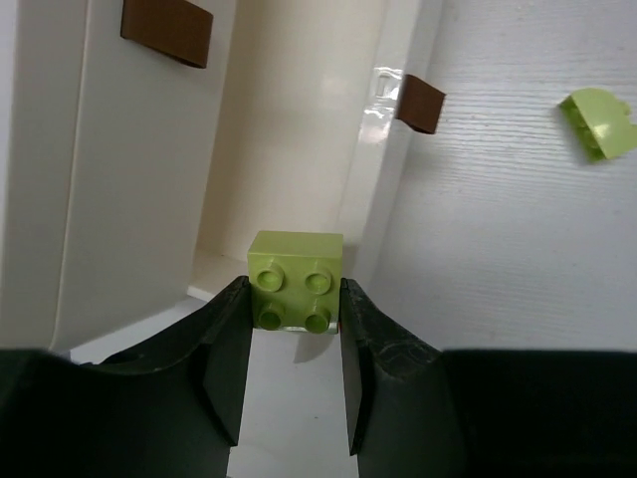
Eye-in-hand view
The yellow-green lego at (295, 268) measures 3.2 centimetres across.
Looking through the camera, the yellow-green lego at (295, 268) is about 13.8 centimetres away.
